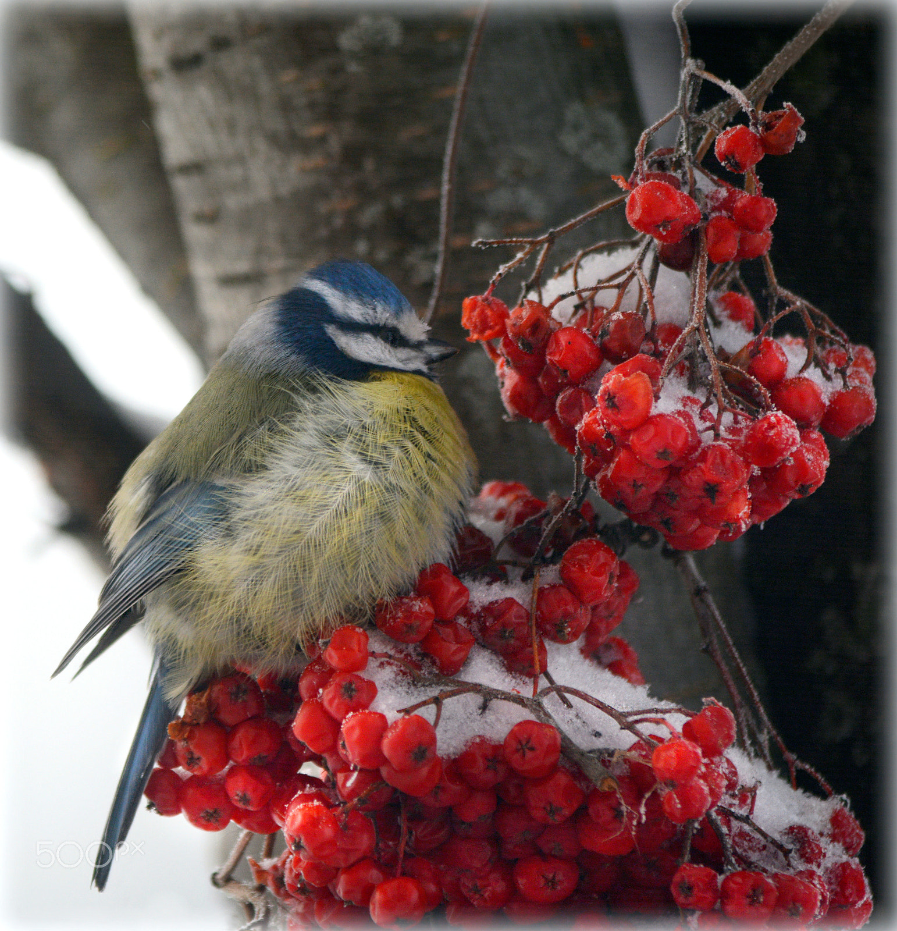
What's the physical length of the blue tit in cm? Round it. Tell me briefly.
The longest measurement of the blue tit is around 11cm.
